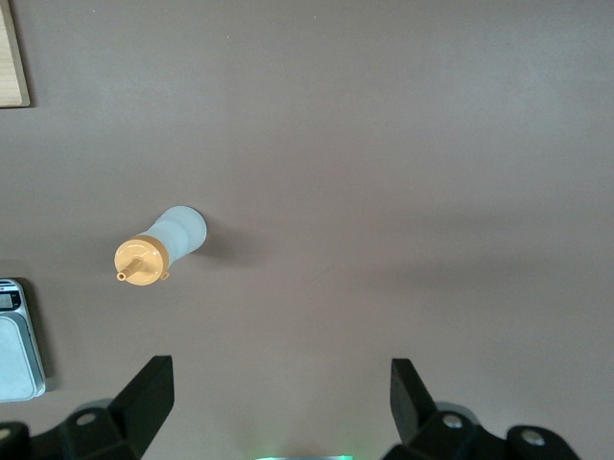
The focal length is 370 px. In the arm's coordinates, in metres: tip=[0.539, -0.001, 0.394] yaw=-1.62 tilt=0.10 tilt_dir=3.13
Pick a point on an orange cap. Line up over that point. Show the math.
Orange cap: at (141, 259)
Going straight down, the gripper lands at: (298, 214)
Error right in the picture ~ -0.166 m
Error up in the picture ~ -0.019 m
Picture right, in the arm's axes = (cos(yaw), sin(yaw)) = (cos(-1.62), sin(-1.62)) = (-0.049, -0.999)
Picture up, in the arm's axes = (-sin(yaw), cos(yaw)) = (0.999, -0.049)
Move = error right * picture right + error up * picture up = -0.166 * (-0.049, -0.999) + (-0.019) * (0.999, -0.049) = (-0.011, 0.167) m
Target = tip + move = (0.539, -0.001) + (-0.011, 0.167) = (0.528, 0.166) m
Distance to move = sqrt((-0.011)**2 + 0.167**2) = 0.167 m
Lined up before moving (within 0.02 m)? 0.167 >= 0.02, so no
